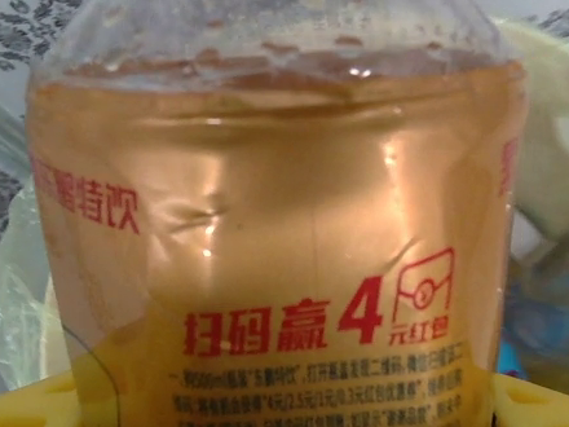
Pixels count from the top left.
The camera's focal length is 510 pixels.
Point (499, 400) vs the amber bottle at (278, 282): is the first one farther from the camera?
yes

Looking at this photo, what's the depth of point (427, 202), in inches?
2.0

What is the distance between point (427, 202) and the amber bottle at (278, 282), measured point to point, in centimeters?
1.7

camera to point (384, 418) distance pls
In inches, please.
2.2

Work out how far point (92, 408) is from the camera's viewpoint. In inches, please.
2.5

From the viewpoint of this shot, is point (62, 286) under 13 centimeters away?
yes

